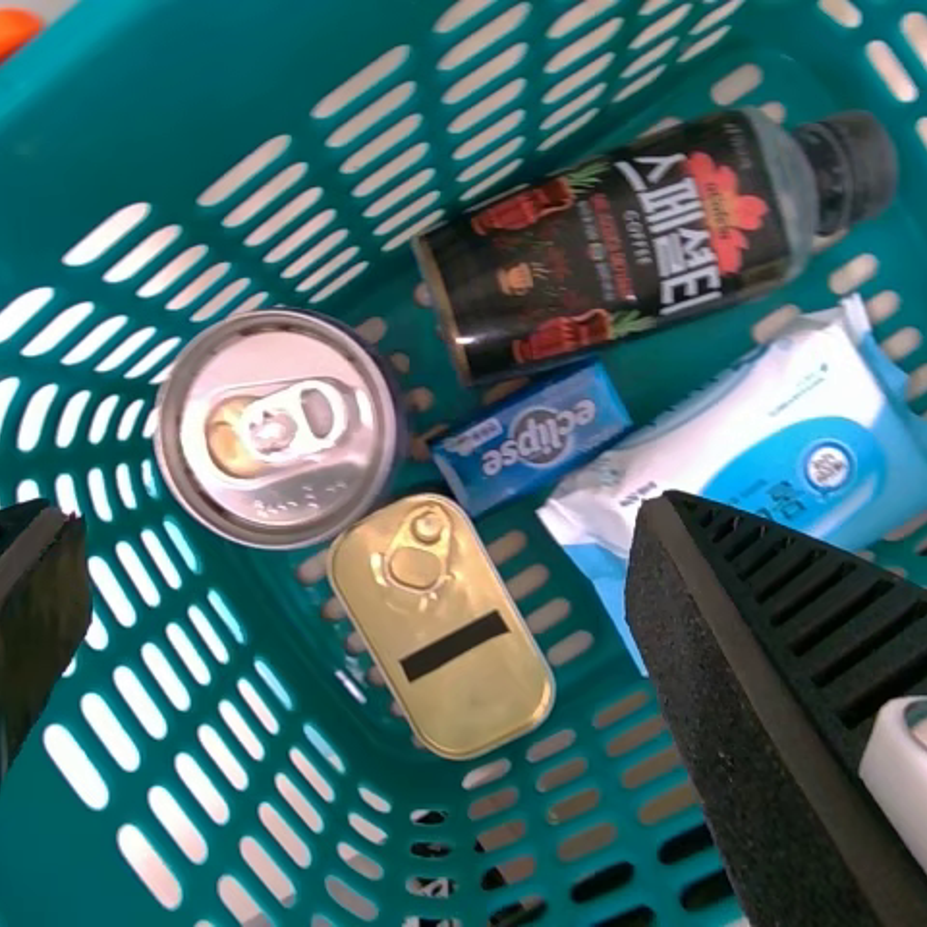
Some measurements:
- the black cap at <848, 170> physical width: 2.6 cm
